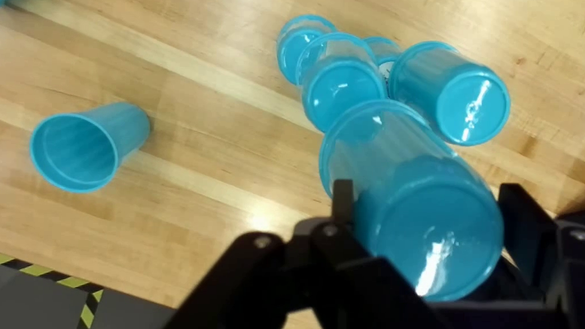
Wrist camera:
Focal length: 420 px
the blue plastic cup @ column 85, row 141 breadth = 7.3 centimetres
